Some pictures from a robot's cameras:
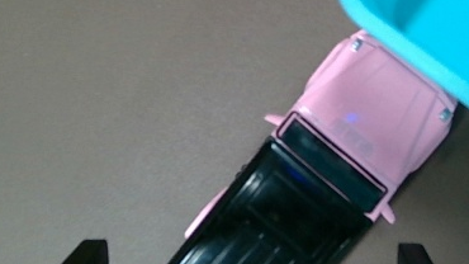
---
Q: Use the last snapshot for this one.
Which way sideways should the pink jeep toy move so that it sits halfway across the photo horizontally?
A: Left
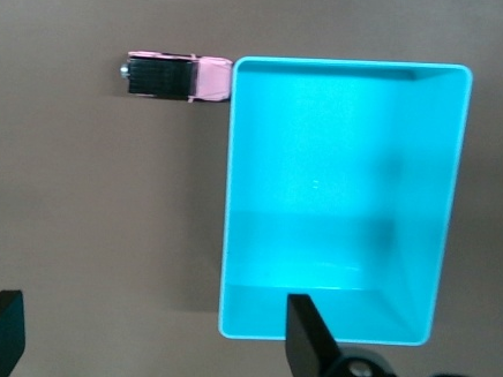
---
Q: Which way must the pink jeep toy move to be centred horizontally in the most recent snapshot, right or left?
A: Right
